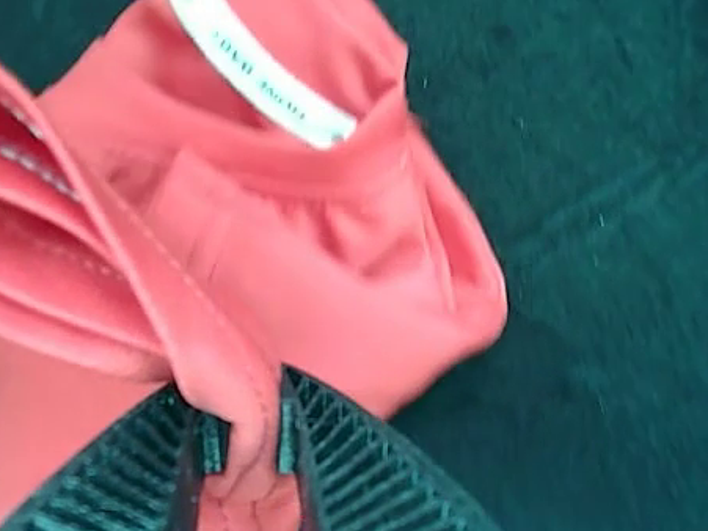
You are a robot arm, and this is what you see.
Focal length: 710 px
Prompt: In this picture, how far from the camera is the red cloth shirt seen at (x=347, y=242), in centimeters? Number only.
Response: 17.9

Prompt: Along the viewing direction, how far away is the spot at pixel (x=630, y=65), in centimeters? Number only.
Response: 19.7

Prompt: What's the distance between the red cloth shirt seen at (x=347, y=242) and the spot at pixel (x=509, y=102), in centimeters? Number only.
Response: 6.0

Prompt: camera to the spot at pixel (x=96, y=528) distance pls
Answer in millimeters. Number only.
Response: 84

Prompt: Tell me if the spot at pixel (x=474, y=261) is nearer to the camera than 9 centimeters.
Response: No

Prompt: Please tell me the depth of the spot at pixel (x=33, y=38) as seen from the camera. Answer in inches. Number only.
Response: 7.5

